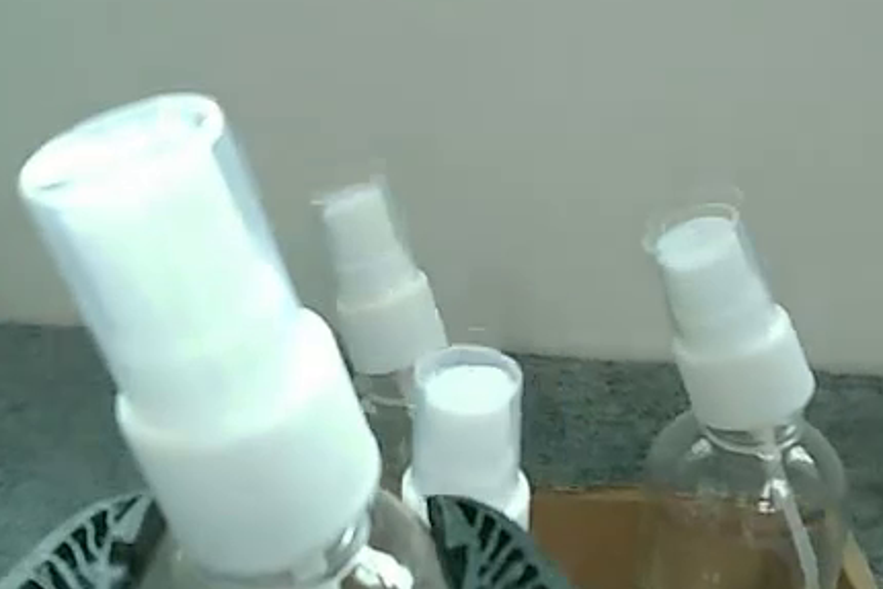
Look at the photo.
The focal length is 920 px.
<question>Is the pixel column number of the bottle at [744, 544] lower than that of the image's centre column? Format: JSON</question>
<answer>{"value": "no"}</answer>
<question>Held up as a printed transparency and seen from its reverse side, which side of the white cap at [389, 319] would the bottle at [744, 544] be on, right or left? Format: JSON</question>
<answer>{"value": "left"}</answer>
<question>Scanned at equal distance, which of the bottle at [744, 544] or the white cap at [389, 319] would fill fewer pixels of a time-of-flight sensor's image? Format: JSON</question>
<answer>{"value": "the white cap"}</answer>
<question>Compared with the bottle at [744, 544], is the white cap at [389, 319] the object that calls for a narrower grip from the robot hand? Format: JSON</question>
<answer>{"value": "yes"}</answer>
